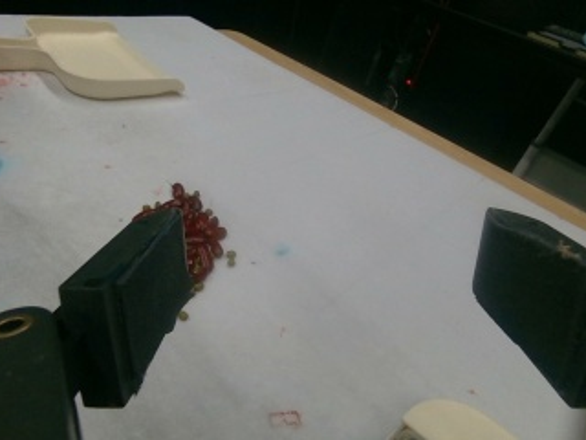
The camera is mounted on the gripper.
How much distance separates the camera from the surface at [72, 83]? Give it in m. around 0.344 m
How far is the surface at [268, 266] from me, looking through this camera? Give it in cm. around 24.0 cm
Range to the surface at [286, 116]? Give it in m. around 0.418 m
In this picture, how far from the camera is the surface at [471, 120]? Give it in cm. around 168.4 cm
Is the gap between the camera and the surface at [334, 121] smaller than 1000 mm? yes
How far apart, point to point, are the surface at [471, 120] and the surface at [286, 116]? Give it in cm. around 151.6 cm
